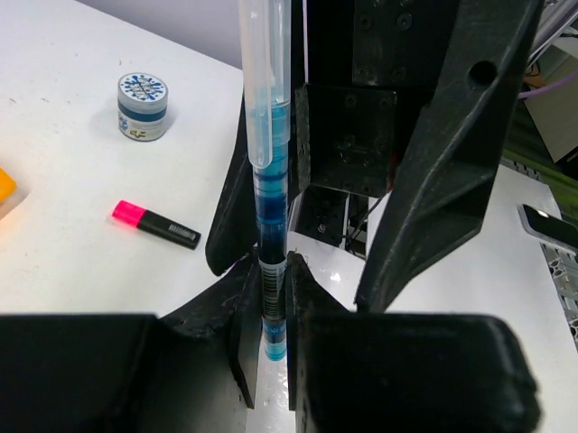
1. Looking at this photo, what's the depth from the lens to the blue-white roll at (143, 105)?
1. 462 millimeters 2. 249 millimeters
1
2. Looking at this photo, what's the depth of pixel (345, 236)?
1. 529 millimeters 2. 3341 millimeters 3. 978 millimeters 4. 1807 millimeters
1
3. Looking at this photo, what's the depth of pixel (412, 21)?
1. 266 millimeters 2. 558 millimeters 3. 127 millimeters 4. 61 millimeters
3
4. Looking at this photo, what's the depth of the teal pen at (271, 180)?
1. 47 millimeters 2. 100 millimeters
2
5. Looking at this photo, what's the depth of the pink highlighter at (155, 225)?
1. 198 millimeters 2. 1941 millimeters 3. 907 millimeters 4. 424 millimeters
4
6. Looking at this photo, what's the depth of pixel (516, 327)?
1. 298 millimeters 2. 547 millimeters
2
